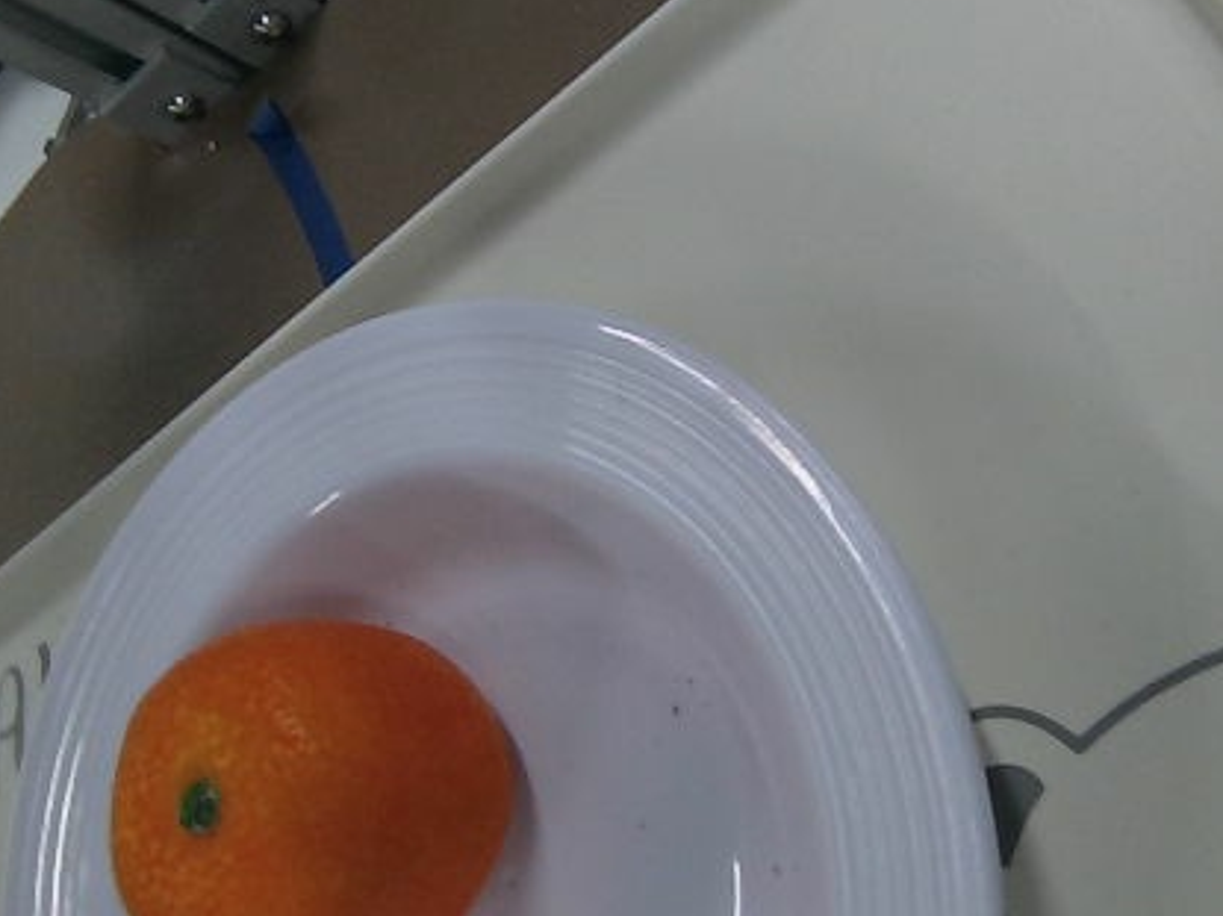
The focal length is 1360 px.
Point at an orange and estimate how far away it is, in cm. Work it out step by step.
Location: (316, 779)
Edge pixels: (112, 799), (506, 821)
Size in pixels = √((506 − 112)² + (821 − 799)²) = 395 px
Physical size ≈ 7.1 cm
Depth = focal length × physical size ÷ size in pixels = 1360 × 7.1 ÷ 395 = 24.4 cm
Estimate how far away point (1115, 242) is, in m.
0.241
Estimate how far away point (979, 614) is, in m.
0.240
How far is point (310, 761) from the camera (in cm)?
23.6
